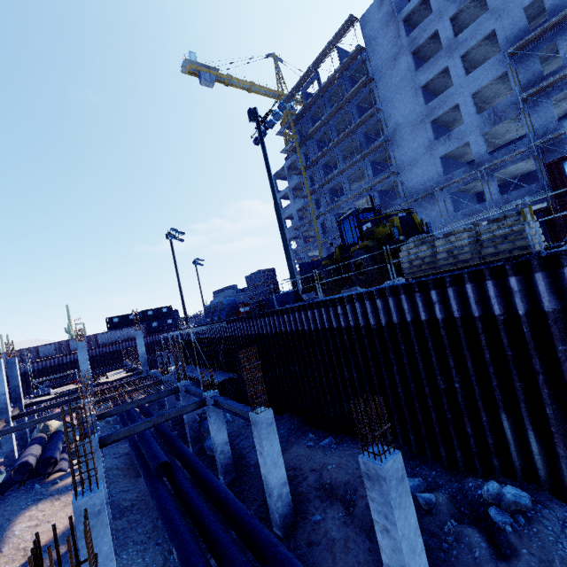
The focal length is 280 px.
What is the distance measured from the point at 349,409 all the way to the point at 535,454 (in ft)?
20.8

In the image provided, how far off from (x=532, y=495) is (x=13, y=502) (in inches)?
899

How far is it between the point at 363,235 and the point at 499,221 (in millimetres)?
6638

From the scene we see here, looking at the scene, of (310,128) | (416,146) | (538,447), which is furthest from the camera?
(310,128)

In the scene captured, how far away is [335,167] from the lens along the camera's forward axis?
4584cm

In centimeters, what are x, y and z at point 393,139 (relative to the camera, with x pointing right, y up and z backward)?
(1311, 1711, -3369)

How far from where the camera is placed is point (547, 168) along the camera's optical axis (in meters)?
17.7

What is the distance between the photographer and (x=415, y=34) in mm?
30141

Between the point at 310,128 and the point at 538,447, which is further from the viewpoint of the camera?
the point at 310,128

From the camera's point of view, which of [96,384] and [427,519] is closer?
[427,519]

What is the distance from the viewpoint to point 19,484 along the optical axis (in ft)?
54.8

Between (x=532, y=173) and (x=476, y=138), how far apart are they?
8928mm

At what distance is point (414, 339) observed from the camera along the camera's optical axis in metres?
9.34

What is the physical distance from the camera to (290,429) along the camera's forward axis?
15.1 meters

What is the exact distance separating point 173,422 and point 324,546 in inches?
653

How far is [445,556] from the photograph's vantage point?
6586 millimetres

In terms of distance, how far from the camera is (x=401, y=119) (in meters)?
32.6

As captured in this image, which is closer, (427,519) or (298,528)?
(427,519)

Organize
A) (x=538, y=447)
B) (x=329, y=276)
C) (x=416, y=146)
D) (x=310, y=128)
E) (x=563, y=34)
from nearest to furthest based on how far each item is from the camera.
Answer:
(x=538, y=447) < (x=329, y=276) < (x=563, y=34) < (x=416, y=146) < (x=310, y=128)

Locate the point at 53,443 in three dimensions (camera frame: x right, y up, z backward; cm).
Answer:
(-1555, -1081, -1917)

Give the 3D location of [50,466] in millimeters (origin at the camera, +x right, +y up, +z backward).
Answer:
(-14522, -11424, -17703)

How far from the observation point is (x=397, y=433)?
10555 millimetres

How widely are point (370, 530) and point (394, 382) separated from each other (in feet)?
14.4
